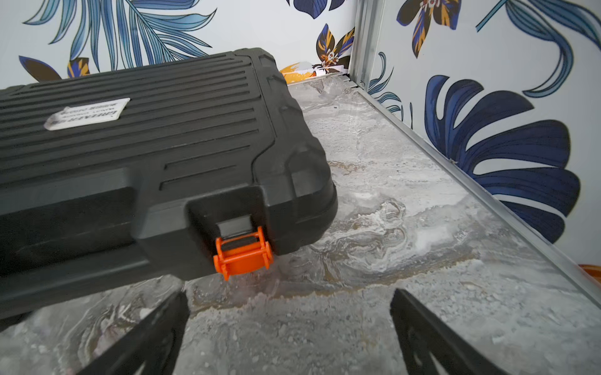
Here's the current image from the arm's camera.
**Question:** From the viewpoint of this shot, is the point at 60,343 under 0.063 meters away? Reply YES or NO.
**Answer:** NO

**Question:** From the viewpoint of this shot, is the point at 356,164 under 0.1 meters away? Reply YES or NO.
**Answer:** NO

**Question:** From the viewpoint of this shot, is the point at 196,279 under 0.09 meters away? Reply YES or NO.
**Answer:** NO

